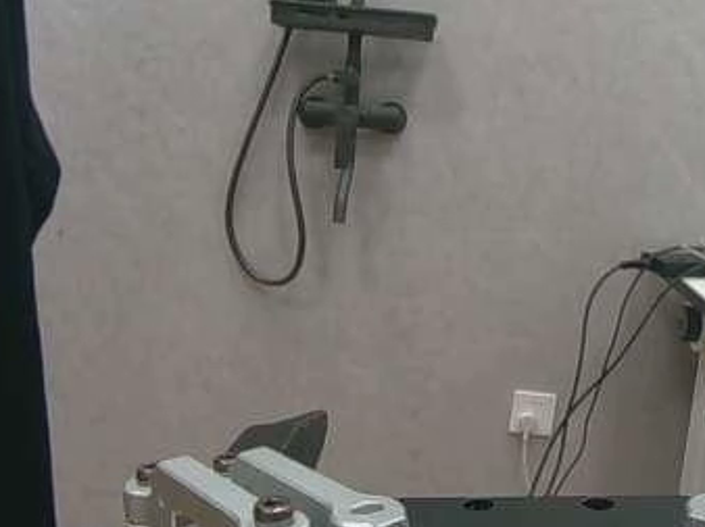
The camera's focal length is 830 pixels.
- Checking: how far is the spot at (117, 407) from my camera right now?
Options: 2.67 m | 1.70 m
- 1.70 m
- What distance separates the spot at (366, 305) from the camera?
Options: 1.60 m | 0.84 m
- 1.60 m
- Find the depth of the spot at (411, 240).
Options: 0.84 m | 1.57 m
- 1.57 m
